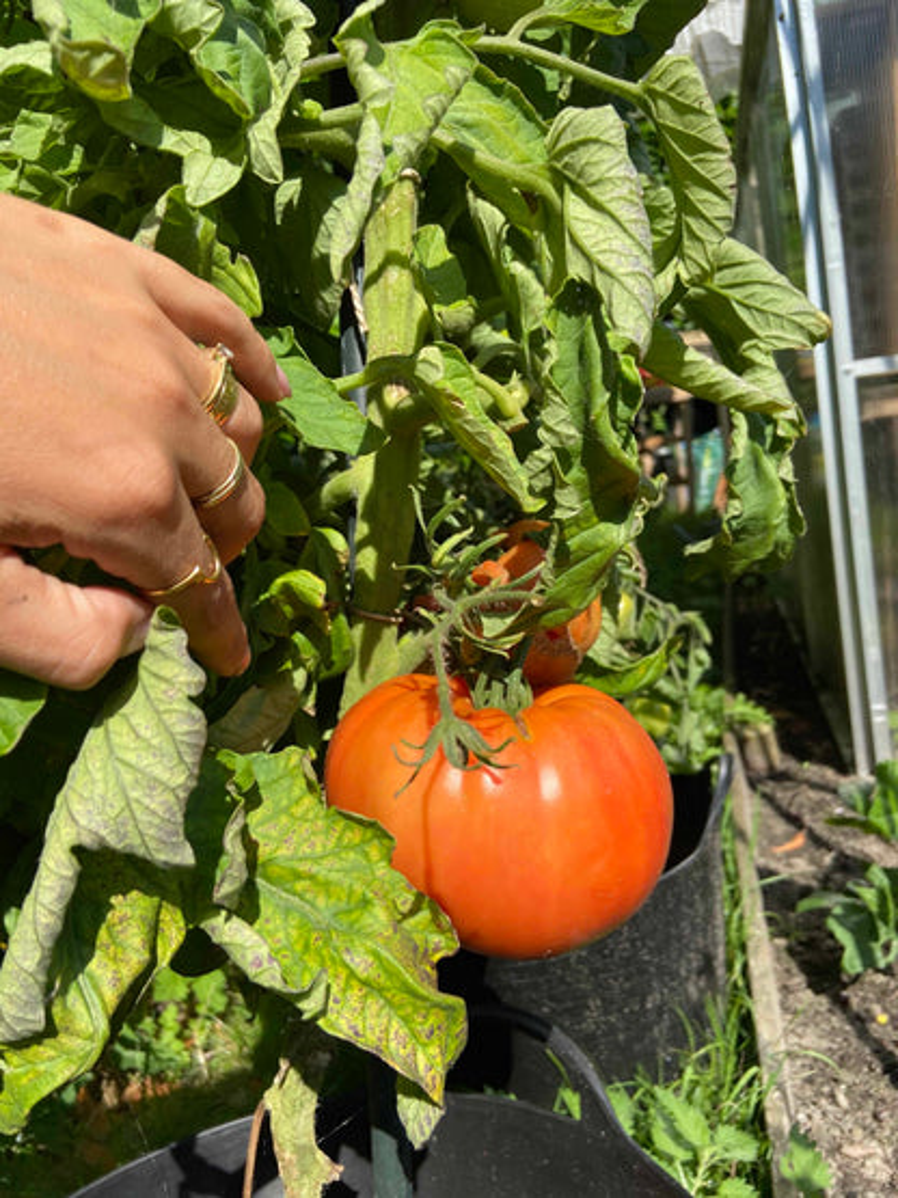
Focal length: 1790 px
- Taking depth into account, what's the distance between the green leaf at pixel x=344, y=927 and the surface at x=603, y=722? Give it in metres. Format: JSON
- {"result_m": 0.105}
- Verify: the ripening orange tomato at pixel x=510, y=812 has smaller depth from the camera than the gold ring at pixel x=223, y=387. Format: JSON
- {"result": false}
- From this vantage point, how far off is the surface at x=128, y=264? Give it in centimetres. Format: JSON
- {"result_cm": 43.1}
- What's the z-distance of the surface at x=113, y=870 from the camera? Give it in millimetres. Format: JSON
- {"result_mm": 475}
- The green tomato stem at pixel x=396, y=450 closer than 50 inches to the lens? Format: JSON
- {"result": true}
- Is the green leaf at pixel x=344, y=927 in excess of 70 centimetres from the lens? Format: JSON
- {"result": false}
